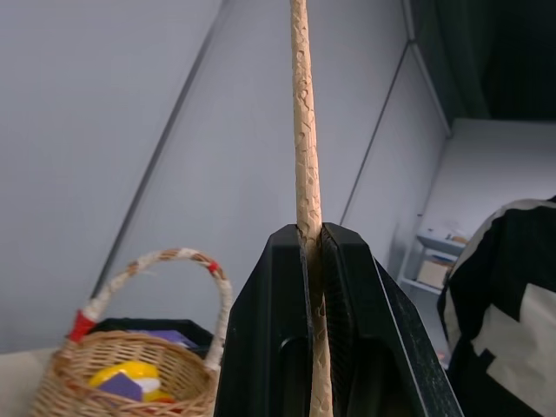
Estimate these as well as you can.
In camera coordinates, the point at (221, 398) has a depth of 56 mm.
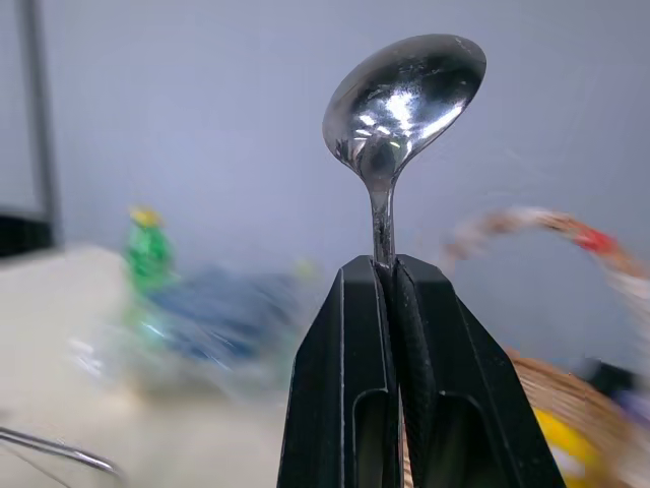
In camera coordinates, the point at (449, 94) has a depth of 103 mm.
